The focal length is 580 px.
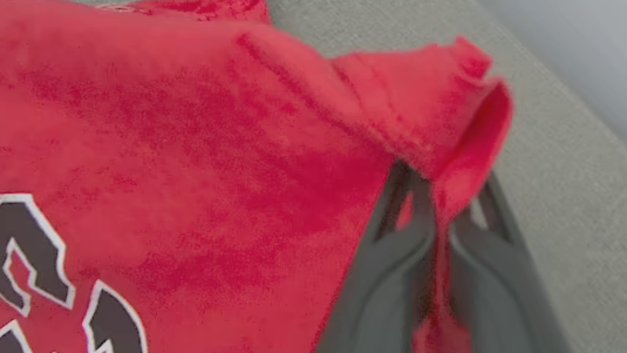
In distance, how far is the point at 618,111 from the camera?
45.7cm

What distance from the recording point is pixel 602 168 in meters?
0.310

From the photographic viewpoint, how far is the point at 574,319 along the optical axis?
271 mm

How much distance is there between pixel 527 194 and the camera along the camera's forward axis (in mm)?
295

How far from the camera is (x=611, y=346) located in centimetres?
26.7

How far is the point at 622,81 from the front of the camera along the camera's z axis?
0.440 m

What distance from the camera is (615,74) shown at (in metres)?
0.442

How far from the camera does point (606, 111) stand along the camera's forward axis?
0.462 meters
